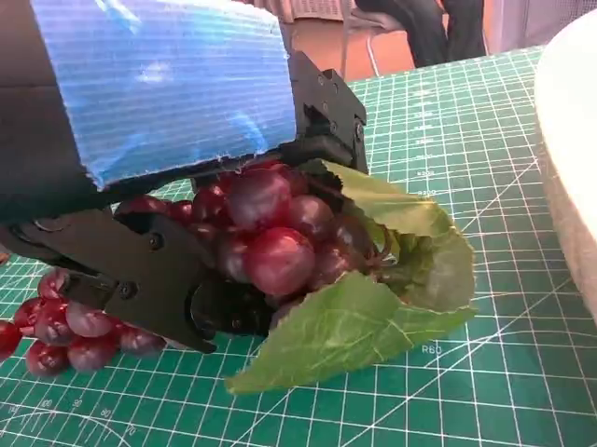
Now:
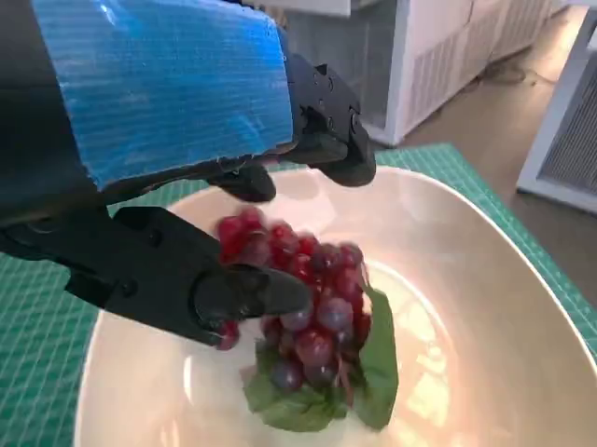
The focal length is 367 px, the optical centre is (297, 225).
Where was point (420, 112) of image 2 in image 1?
out of view
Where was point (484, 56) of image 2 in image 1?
out of view
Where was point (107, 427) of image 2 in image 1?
out of view
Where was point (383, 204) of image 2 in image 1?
out of view
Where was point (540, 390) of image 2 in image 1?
out of view
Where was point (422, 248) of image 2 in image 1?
out of view
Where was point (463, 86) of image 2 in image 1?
out of view
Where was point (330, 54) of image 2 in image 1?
out of view
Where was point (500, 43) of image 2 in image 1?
out of view
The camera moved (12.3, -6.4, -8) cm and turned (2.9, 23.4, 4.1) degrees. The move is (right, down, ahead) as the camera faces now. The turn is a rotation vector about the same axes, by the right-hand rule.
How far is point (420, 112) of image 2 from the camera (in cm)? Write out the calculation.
Same point in image 1: out of view, so can't triangulate
Depth by eye ≈ 201.1 cm
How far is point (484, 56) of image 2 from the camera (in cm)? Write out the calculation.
Same point in image 1: out of view, so can't triangulate
Depth by eye ≈ 246.8 cm
